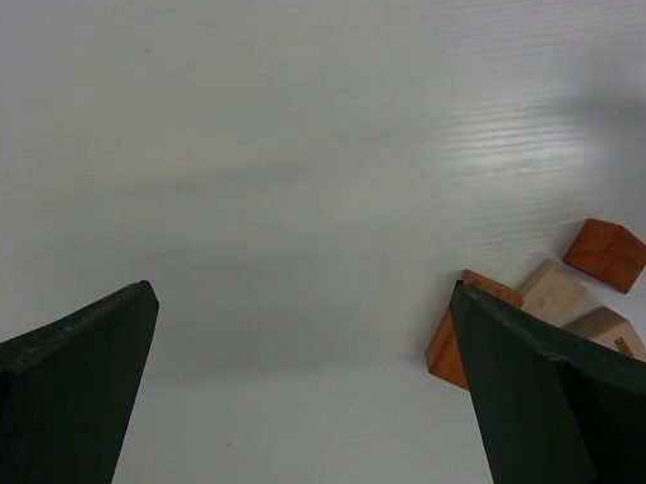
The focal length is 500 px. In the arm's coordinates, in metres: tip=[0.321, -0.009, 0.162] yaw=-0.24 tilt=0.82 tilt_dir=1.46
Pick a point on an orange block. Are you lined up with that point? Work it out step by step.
Orange block: pixel (444, 363)
Spot straight below the gripper: (345, 244)
Offset right in the picture ≈ 0.056 m
Offset up in the picture ≈ -0.064 m
Picture right, in the arm's axes = (cos(yaw), sin(yaw)) = (cos(-0.24), sin(-0.24)) = (0.971, -0.238)
Picture up, in the arm's axes = (-sin(yaw), cos(yaw)) = (0.238, 0.971)
Move = offset right * picture right + offset up * picture up = 0.056 * (0.971, -0.238) + (-0.064) * (0.238, 0.971) = (0.039, -0.075) m
Target = tip + move = (0.321, -0.009) + (0.039, -0.075) = (0.360, -0.084) m
Distance to move = sqrt(0.039^2 + (-0.075)^2) = 0.085 m
Lined up (within 0.02 m)? 0.085 >= 0.02, so no
